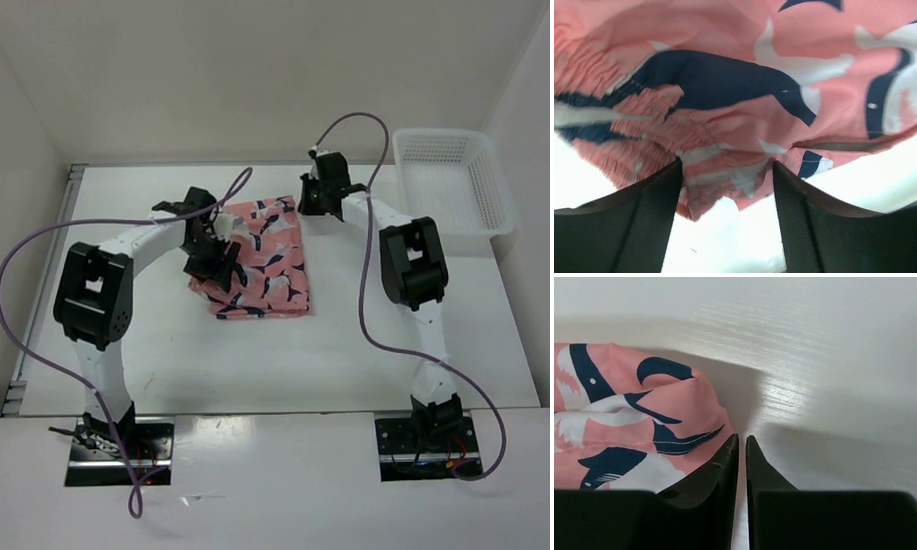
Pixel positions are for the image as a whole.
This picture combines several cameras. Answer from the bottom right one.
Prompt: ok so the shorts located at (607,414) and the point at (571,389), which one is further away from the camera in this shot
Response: The point at (571,389) is farther.

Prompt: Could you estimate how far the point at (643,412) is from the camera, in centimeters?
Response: Roughly 13.8cm from the viewpoint.

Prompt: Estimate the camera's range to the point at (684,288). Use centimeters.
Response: It's roughly 18.5cm from the lens.

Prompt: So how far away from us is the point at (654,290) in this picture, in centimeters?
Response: 19.3cm or so.

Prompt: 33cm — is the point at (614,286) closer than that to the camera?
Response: Yes.

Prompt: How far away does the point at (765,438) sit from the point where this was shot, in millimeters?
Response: I'd estimate 175mm.

